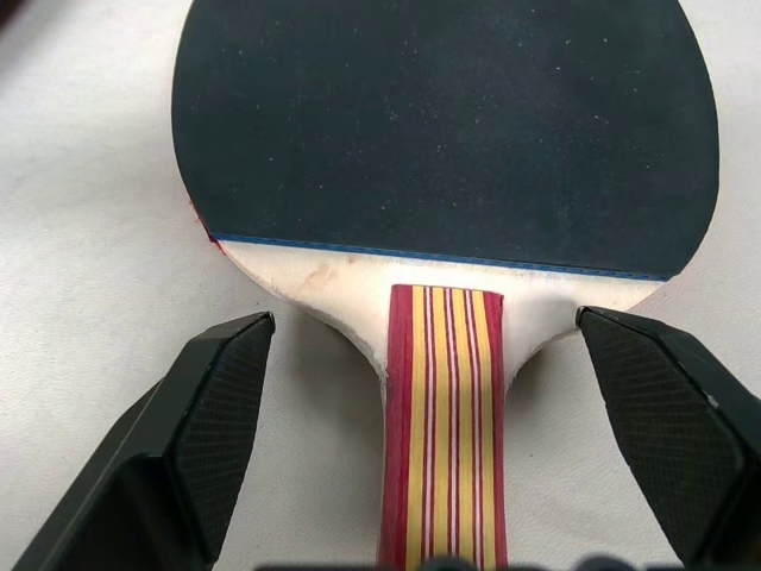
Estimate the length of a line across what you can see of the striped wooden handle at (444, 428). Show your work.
Actual size ≈ 2.3 cm
Endpoints: (385, 428), (501, 428)
Size in pixels = 501 - 385 = 116 px
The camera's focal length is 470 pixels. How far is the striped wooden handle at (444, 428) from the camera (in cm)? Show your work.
Distance from the camera = focal length × actual size / size in pixels = 470 × 2.3 / 116 = 9.3 cm
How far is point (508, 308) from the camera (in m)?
0.108
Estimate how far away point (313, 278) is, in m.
0.108
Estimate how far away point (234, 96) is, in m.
0.121
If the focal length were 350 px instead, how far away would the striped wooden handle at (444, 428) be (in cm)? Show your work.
Distance from the camera = focal length × actual size / size in pixels = 350 × 2.3 / 116 = 6.9 cm
